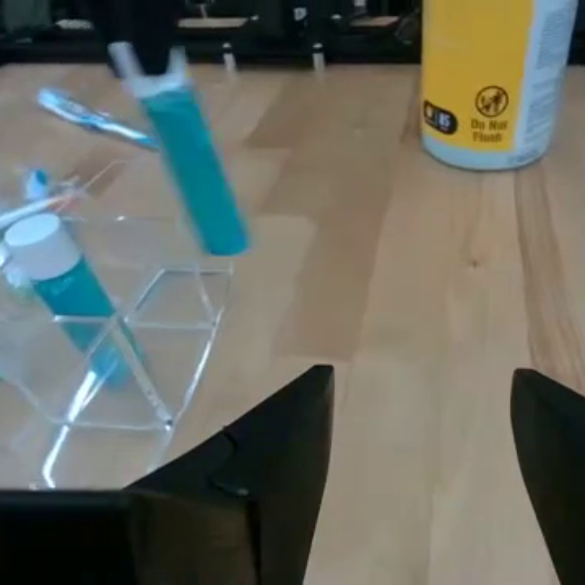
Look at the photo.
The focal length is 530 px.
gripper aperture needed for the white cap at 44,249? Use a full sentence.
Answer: The white cap at 44,249 is roughly 2.6 centimeters across.
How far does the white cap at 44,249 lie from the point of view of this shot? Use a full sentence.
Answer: Along the camera's viewing axis, the white cap at 44,249 is 22.1 centimeters out.
